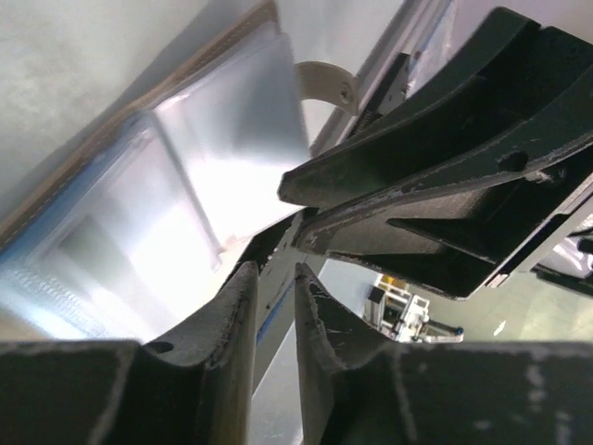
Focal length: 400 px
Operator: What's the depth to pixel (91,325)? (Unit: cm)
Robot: 13.8 centimetres
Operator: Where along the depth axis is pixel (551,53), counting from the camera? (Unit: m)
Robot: 0.157 metres
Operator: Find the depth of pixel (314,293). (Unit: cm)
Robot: 10.8 centimetres
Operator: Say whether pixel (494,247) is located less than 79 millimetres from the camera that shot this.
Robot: No
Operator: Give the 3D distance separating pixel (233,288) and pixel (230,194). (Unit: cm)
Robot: 9.0 centimetres
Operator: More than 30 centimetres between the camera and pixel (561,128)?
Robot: No
